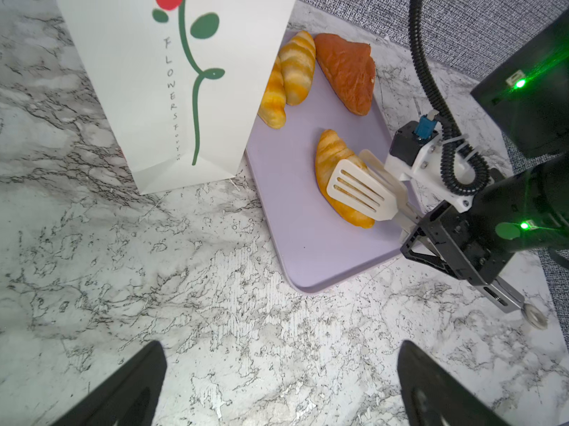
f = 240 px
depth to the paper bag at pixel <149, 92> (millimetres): 151
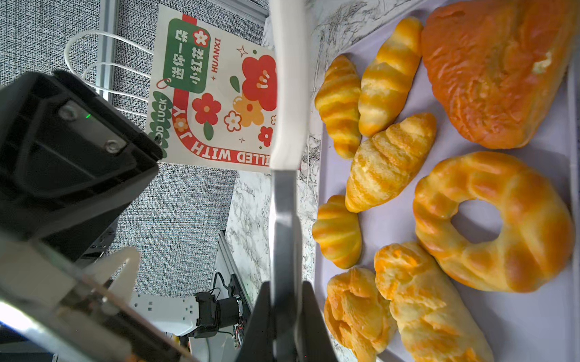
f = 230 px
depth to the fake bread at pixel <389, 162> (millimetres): 238
